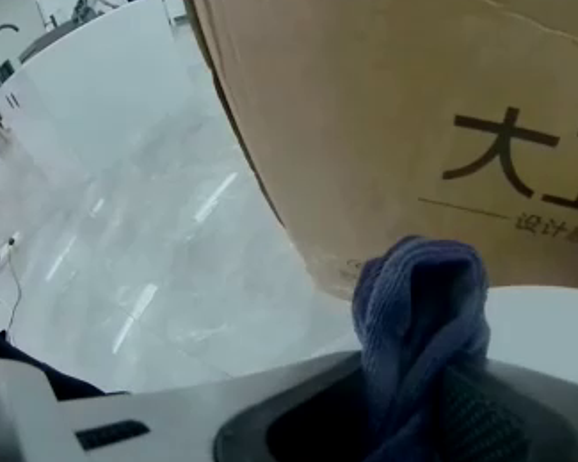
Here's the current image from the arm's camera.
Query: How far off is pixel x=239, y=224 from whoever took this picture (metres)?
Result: ~0.751 m
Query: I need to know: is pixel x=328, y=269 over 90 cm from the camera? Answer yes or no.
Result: no
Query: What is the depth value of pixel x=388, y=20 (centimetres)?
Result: ~13.4 cm
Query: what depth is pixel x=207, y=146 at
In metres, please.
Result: ~1.037 m
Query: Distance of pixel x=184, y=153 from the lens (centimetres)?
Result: ~107.2 cm
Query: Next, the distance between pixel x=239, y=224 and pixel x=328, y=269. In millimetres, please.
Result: ~357 mm
